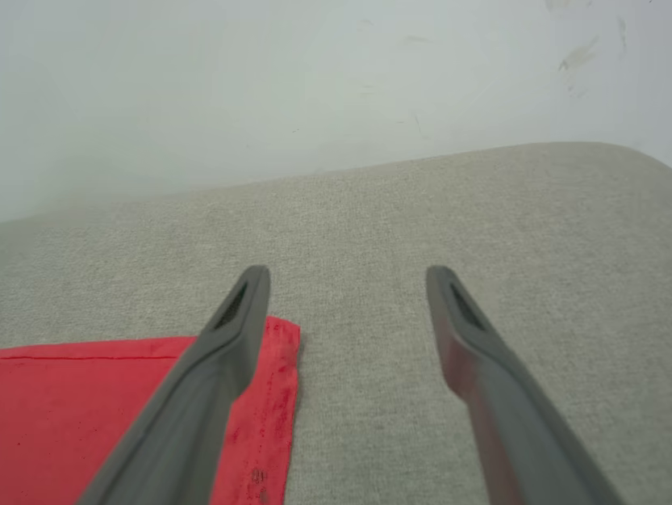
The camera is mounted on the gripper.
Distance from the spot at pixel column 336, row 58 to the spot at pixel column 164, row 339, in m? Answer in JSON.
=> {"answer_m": 0.393}
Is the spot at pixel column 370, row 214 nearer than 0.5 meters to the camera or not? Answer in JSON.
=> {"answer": true}
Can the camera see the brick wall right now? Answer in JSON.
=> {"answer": false}
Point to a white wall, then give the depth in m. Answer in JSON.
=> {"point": [231, 65], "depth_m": 0.480}
